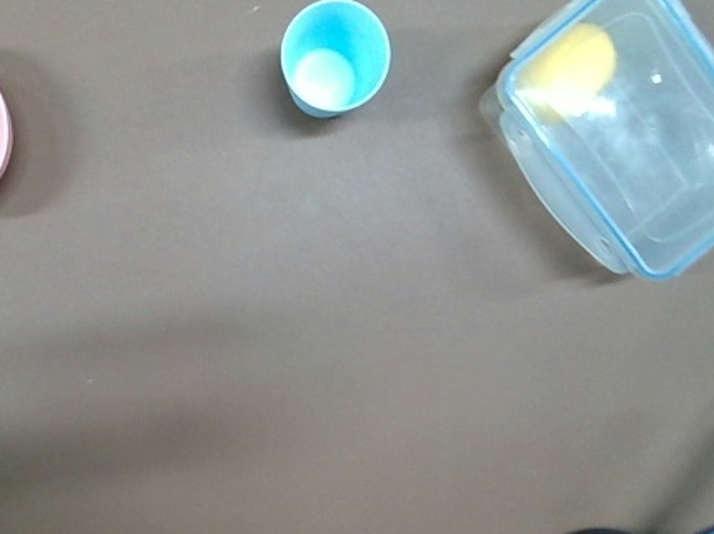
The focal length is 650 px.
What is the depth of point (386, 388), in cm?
56.3
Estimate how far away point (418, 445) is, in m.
0.570
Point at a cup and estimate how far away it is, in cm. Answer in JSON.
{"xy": [335, 44], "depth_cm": 51.0}
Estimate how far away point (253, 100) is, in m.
0.528
